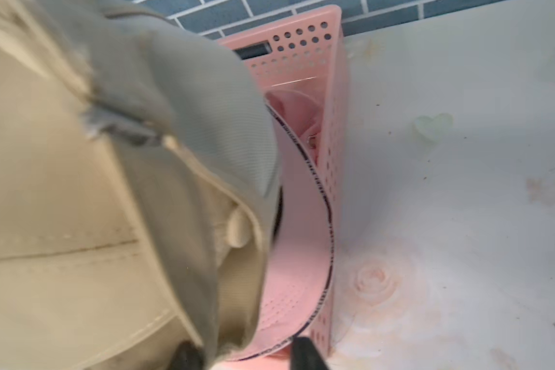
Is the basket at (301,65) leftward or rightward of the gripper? right
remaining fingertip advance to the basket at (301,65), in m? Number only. 0.381
